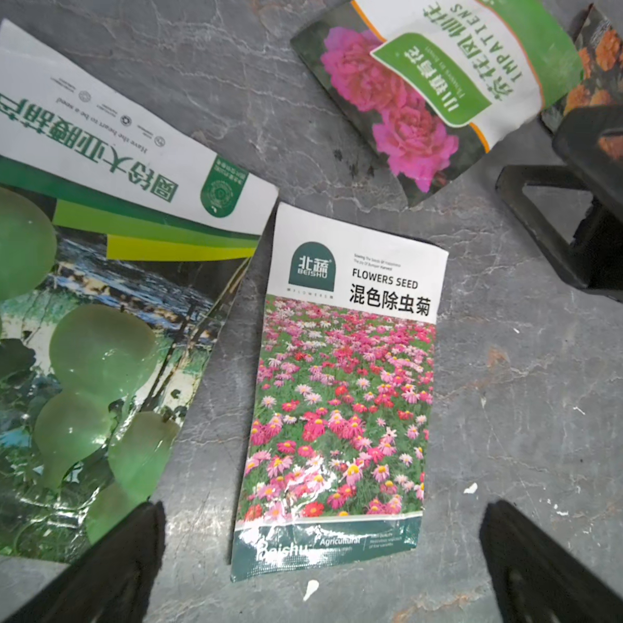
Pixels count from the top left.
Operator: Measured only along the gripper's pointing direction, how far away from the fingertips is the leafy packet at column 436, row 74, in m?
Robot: I'd say 0.156 m.
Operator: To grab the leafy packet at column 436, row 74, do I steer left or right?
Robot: Easy: right.
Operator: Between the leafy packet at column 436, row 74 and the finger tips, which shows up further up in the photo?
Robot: The leafy packet at column 436, row 74 is further up in the photo.
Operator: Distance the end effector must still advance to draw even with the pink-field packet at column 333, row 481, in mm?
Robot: Around 68 mm forward.
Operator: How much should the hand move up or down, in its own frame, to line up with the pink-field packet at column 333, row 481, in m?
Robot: Go 0.072 m down.
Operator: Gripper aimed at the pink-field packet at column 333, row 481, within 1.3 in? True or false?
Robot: False
